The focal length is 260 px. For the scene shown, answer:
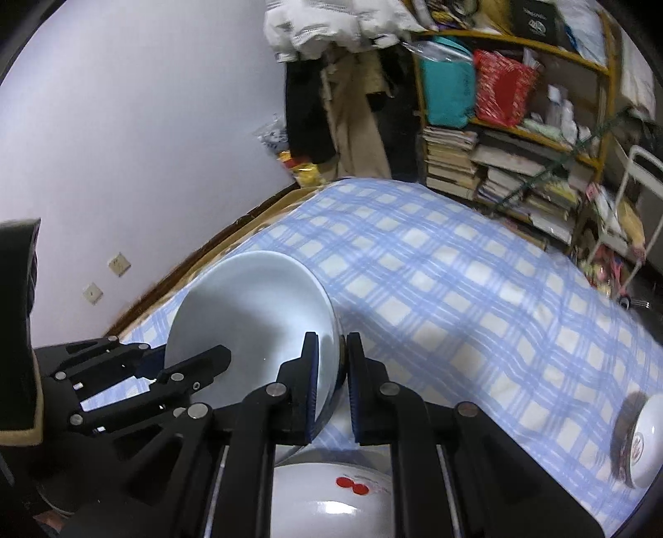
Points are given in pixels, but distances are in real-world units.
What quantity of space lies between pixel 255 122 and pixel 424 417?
3.903ft

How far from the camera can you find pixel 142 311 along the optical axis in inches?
38.95

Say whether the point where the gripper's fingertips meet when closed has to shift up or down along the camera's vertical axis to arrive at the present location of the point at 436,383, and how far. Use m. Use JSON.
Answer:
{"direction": "down", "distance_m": 0.062}

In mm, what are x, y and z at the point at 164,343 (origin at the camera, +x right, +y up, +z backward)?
(-256, -105, -322)

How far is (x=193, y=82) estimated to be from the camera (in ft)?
2.252

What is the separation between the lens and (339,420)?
0.680 feet

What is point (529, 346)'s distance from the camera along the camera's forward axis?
0.200 m

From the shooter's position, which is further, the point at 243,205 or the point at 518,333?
the point at 243,205

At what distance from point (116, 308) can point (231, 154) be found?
90.3 centimetres

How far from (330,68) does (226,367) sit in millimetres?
954

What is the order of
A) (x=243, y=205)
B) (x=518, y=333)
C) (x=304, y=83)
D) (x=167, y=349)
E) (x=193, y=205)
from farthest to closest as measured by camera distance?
(x=243, y=205), (x=193, y=205), (x=304, y=83), (x=518, y=333), (x=167, y=349)

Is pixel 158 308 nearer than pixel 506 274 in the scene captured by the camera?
No

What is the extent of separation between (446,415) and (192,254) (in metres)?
1.235

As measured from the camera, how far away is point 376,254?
0.332 m

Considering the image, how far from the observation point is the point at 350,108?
2.705ft

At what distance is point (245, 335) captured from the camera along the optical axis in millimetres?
157

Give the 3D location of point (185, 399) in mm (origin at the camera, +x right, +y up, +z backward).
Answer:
(-74, -63, -103)

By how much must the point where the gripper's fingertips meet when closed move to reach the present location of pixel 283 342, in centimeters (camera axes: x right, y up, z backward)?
(-3.1, -0.6, -2.7)

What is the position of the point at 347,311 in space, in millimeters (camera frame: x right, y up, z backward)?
(19, -40, -282)

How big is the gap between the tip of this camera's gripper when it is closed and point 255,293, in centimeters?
5.8

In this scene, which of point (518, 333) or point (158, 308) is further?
point (158, 308)

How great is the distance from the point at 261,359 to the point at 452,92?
0.874 metres

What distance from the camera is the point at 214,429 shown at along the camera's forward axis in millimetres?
62

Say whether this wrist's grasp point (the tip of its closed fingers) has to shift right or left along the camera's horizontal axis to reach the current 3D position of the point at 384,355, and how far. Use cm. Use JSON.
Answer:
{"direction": "right", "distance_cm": 5.2}

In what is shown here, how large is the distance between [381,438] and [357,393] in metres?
0.019

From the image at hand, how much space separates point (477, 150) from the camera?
74.7 centimetres

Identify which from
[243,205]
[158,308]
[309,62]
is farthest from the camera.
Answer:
[243,205]
